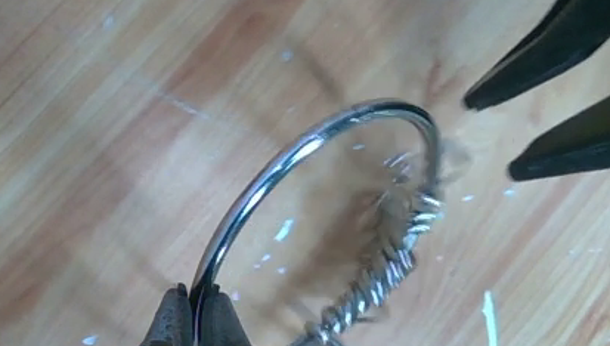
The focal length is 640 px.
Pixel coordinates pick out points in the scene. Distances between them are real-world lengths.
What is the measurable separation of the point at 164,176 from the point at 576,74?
0.582 feet

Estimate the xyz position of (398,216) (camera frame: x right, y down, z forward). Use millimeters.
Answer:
(31, 16, 231)

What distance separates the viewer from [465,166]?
0.247m

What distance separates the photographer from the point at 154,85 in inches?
7.08

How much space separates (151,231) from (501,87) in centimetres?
10.4

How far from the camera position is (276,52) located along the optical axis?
20.1 centimetres

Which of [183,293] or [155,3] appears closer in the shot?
[183,293]

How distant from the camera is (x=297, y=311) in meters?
0.212

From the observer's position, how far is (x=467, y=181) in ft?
0.816

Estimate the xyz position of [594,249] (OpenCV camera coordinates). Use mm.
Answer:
(122, 33, 292)

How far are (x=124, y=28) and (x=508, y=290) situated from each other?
18.1cm

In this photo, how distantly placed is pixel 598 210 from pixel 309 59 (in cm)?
15.7

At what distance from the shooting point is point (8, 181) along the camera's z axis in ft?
0.522

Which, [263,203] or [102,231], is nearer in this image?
[102,231]

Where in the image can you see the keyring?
(262, 182)

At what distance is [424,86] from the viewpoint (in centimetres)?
23.3

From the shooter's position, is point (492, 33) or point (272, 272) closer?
point (272, 272)

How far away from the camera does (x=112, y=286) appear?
0.177 meters
